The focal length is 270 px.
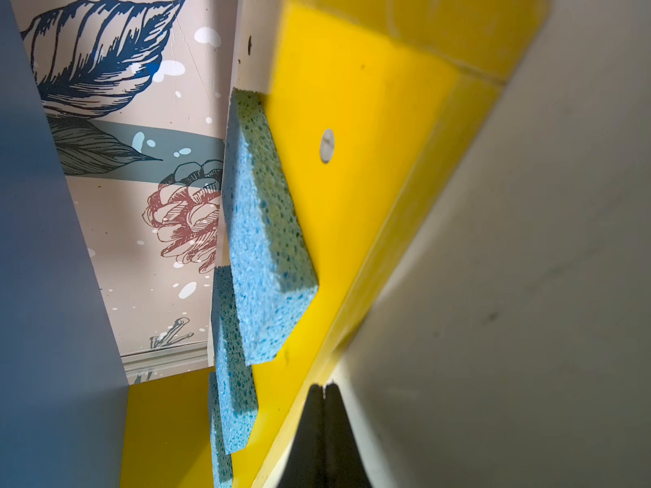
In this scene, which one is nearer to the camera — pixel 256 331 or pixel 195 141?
pixel 256 331

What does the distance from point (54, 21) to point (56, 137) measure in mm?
125

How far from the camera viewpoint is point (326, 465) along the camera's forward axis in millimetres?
64

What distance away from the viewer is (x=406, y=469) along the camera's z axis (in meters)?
0.077

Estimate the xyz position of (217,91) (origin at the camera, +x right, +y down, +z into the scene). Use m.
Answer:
(-0.136, -0.180, 0.342)

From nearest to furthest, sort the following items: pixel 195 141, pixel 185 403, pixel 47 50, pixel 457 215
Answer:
pixel 457 215 → pixel 47 50 → pixel 195 141 → pixel 185 403

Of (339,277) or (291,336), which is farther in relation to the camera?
(291,336)

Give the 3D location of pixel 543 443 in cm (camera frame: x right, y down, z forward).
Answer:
(3.7, 3.2, 4.7)

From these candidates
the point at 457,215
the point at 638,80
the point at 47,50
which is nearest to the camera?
the point at 638,80

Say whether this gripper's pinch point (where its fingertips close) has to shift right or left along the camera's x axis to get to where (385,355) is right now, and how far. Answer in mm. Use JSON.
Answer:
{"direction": "right", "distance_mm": 20}

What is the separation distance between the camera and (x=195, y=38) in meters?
0.298

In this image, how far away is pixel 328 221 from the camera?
8.7 cm

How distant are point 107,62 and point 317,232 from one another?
356 mm

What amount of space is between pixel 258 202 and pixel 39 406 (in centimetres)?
18.9

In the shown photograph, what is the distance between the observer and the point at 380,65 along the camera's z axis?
62 mm

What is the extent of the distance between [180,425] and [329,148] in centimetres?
46.5

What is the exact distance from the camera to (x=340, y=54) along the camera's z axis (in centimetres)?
7.5

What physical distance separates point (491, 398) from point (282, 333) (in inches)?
3.16

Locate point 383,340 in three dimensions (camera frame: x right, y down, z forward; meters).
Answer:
(0.018, 0.027, 0.084)

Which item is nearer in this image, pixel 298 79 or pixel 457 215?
pixel 457 215

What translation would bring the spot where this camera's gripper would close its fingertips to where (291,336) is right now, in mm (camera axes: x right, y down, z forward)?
(-13, -12, 24)

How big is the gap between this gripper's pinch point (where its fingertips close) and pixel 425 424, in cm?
3.7

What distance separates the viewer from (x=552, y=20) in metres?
0.043

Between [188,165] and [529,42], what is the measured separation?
17.18 inches

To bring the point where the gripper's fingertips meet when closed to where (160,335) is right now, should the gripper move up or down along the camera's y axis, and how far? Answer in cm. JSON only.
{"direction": "down", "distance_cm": 17.3}

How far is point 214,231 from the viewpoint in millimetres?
511

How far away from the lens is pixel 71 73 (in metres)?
0.292
